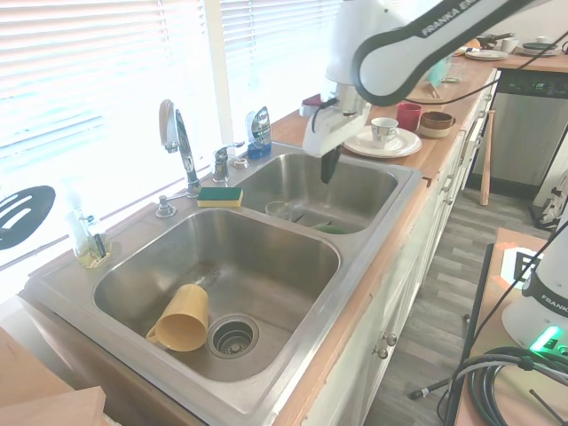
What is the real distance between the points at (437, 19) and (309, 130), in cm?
25.5
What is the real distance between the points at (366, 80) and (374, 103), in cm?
4.3
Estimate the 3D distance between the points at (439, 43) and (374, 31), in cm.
14.3
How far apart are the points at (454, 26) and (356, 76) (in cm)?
13.7
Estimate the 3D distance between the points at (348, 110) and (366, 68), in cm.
14.2
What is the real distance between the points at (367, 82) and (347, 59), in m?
0.109
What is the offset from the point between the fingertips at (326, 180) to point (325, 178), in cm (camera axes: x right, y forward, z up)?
-0.3, -1.3, 0.3
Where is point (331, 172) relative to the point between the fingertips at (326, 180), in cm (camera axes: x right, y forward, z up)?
0.9, -2.4, 1.5
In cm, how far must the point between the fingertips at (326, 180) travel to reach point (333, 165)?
4.5
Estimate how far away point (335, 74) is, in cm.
60.9
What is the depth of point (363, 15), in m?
0.548
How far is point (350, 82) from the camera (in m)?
0.606
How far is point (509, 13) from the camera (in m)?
0.422
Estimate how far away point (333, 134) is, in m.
0.657
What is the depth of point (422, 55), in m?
0.466
